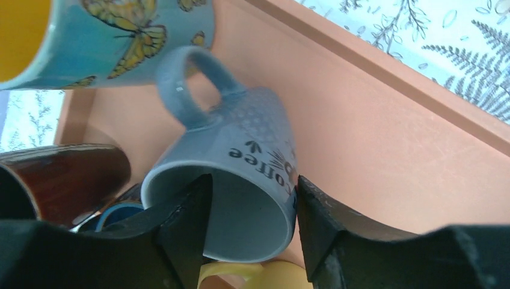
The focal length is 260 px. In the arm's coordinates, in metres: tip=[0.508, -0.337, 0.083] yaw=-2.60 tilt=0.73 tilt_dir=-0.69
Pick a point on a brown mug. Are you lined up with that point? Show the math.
Brown mug: at (62, 180)
Spot straight below the gripper: (271, 160)
Error right in the image ≈ -0.122 m
Error up in the image ≈ -0.006 m
Image right, in the arm's axes = (cos(yaw), sin(yaw)) = (cos(-2.60), sin(-2.60)) = (-0.857, -0.516)
Image up, in the arm's axes = (-sin(yaw), cos(yaw)) = (0.516, -0.857)
Move = error right × image right + error up × image up = -0.122 × (-0.857, -0.516) + (-0.006) × (0.516, -0.857) = (0.101, 0.068) m
New position = tip + move = (0.508, -0.337) + (0.101, 0.068) = (0.609, -0.269) m
Distance to move = √(0.101² + 0.068²) = 0.122 m
Lined up (within 0.02 m)? 0.122 ≥ 0.02, so no
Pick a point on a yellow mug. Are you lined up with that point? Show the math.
Yellow mug: at (280, 275)
Spot straight below the gripper: (271, 160)
Error right in the image ≈ 0.013 m
Error up in the image ≈ -0.080 m
Image right, in the arm's axes = (cos(yaw), sin(yaw)) = (cos(-2.60), sin(-2.60)) = (-0.857, -0.516)
Image up, in the arm's axes = (-sin(yaw), cos(yaw)) = (0.516, -0.857)
Move = error right × image right + error up × image up = 0.013 × (-0.857, -0.516) + (-0.080) × (0.516, -0.857) = (-0.052, 0.062) m
New position = tip + move = (0.508, -0.337) + (-0.052, 0.062) = (0.456, -0.275) m
Distance to move = √((-0.052)² + 0.062²) = 0.081 m
Lined up (within 0.02 m)? 0.081 ≥ 0.02, so no
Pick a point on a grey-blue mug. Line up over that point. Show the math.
Grey-blue mug: at (236, 146)
Spot straight below the gripper: (271, 160)
Error right in the image ≈ 0.004 m
Error up in the image ≈ 0.026 m
Image right, in the arm's axes = (cos(yaw), sin(yaw)) = (cos(-2.60), sin(-2.60)) = (-0.857, -0.516)
Image up, in the arm's axes = (-sin(yaw), cos(yaw)) = (0.516, -0.857)
Move = error right × image right + error up × image up = 0.004 × (-0.857, -0.516) + 0.026 × (0.516, -0.857) = (0.010, -0.024) m
New position = tip + move = (0.508, -0.337) + (0.010, -0.024) = (0.518, -0.361) m
Distance to move = √(0.010² + (-0.024)²) = 0.026 m
Already lined up (within 0.02 m)? 0.026 ≥ 0.02, so no
